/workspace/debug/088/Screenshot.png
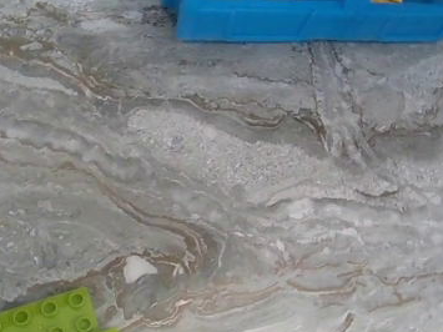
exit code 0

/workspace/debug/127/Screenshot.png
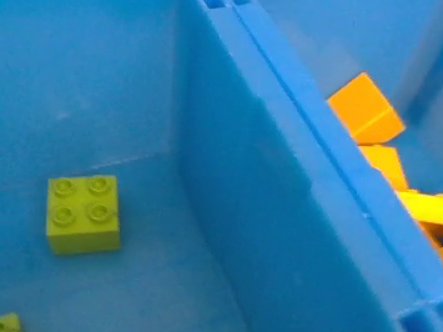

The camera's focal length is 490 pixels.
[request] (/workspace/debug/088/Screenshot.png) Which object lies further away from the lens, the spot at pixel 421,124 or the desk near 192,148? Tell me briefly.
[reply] The spot at pixel 421,124 is further away.
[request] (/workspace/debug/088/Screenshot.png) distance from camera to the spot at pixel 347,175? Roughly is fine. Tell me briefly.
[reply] It's about 405 mm away.
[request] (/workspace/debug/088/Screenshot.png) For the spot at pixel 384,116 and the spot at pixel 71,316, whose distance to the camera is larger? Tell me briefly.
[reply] Looks like the spot at pixel 384,116.
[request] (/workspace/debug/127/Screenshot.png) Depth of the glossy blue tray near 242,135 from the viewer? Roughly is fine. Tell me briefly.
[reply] Depth: 173 mm.
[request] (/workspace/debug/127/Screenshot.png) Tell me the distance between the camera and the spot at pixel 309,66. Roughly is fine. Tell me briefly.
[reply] Roughly 270 mm from the viewpoint.
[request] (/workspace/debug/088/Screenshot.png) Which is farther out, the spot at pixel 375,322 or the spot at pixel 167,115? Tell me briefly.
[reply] My answer is the spot at pixel 167,115.
